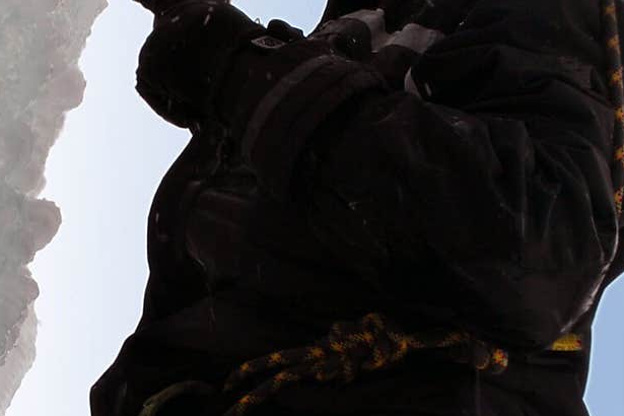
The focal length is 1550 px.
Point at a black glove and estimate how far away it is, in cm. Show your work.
Location: (192, 59)
Edge pixels: (154, 111), (229, 7)
Span in pixels = √((229 − 154)² + (111 − 7)²) = 128 px
True span ≈ 13.6 cm
Depth = focal length × true span ÷ span in pixels = 1550 × 13.6 ÷ 128 = 164.7 cm
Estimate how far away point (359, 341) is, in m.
1.55
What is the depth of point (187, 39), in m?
1.64
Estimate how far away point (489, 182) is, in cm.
141.3
